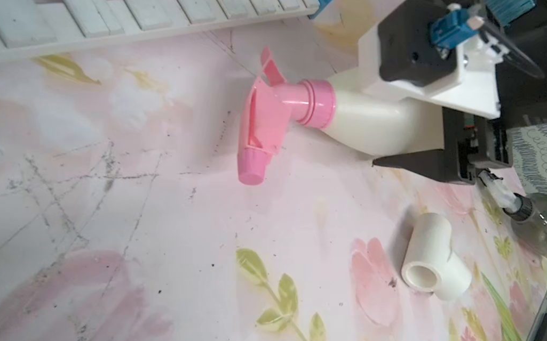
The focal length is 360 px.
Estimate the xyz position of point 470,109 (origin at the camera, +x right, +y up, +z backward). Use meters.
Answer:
(0.116, 0.034, -0.195)

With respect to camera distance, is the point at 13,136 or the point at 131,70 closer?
the point at 13,136

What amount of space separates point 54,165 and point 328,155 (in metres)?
0.18

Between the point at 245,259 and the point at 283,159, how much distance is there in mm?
77

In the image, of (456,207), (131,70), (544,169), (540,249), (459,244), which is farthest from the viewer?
(544,169)

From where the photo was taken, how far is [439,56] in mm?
170

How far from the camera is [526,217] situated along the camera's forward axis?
423 mm

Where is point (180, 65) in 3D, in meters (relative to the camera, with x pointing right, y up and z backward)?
(-0.056, 0.063, -0.248)

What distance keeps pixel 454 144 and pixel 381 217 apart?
0.355 feet

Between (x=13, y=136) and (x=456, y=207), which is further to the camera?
(x=456, y=207)

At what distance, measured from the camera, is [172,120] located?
0.756 feet

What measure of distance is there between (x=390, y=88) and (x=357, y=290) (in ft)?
0.49

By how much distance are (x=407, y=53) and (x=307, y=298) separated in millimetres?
156

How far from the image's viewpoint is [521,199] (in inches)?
16.53

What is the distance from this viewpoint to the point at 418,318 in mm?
291

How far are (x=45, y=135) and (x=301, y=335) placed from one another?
17.0 centimetres

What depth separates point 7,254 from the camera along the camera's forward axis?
167 millimetres

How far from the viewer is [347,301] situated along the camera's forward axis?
25.4cm

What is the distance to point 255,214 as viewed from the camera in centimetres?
23.8

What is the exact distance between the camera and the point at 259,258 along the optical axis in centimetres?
22.8

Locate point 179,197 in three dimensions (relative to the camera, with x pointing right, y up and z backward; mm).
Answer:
(-50, -15, -215)

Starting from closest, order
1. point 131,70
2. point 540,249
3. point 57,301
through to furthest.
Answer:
point 57,301 < point 131,70 < point 540,249

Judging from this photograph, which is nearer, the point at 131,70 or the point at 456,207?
the point at 131,70
